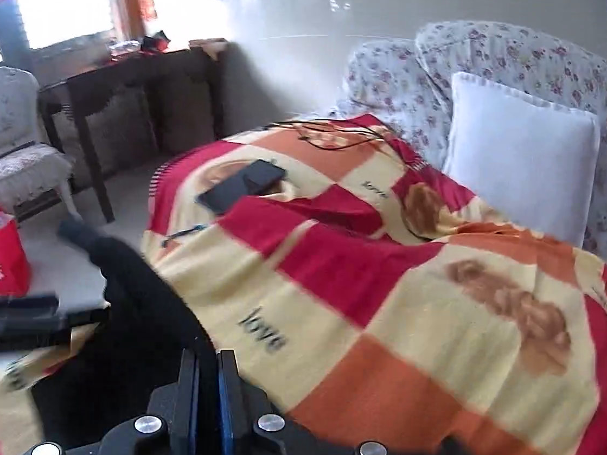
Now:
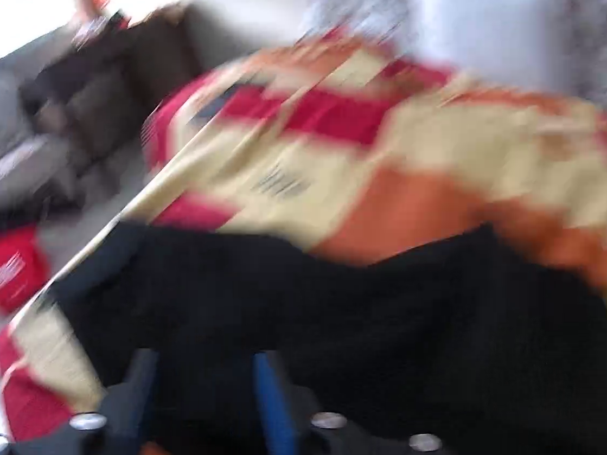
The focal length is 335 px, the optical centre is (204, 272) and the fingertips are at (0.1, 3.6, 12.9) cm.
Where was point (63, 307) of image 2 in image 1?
[35, 397]
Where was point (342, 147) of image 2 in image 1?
[332, 310]
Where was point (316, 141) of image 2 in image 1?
[305, 294]
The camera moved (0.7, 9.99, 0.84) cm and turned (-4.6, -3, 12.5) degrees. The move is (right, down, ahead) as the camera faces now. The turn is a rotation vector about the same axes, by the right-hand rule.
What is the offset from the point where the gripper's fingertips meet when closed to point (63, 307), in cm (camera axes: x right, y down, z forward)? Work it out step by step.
In image 1: (35, 397)
Lens distortion: too large to triangulate
Estimated depth ≈ 25.4 cm
Right of the camera ≈ -11.4 cm
Down from the camera ≈ 2.9 cm
Offset = (right, down, depth) - fingertips = (-11.4, 2.9, 25.4) - (0.1, 3.6, 12.9) = (-11.5, -0.7, 12.5) cm
Between the fingers? no
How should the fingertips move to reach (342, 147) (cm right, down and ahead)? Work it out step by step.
In image 1: (332, 310)
Lens distortion: too large to triangulate
Estimated depth ≈ 27.6 cm
Right of the camera ≈ 12.8 cm
Down from the camera ≈ -11.5 cm
Offset = (right, down, depth) - fingertips = (12.8, -11.5, 27.6) - (0.1, 3.6, 12.9) = (12.7, -15.1, 14.7) cm
Between the fingers? no
